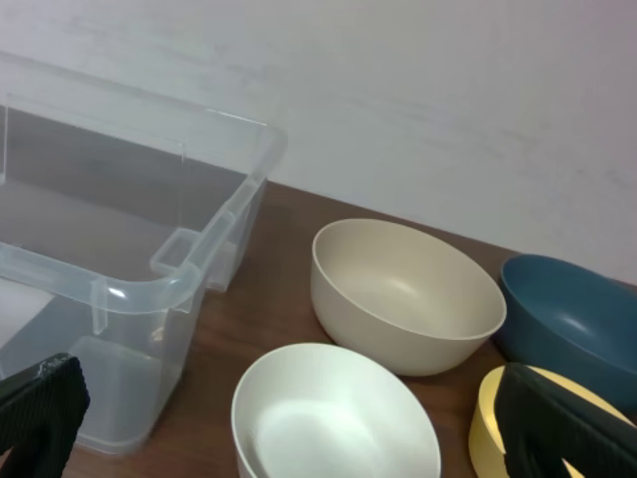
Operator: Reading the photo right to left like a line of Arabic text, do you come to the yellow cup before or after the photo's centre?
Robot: Before
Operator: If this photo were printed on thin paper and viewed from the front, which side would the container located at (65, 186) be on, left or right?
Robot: Left
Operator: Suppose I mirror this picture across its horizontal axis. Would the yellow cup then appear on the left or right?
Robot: Right
